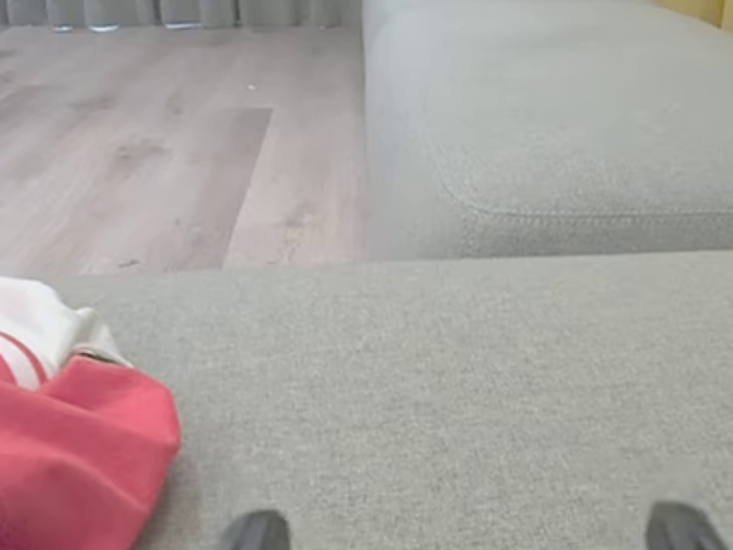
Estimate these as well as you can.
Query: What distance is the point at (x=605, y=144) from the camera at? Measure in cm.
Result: Roughly 78.5 cm from the viewpoint.
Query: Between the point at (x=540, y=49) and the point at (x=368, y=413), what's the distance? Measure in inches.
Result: About 34.3 in.
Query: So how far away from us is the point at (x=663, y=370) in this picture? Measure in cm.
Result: Somewhere near 35.5 cm.
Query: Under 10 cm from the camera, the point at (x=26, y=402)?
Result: Nope
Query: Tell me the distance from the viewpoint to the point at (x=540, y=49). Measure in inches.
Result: It's about 44.2 in away.
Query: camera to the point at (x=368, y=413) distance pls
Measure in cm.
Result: Around 33.5 cm.
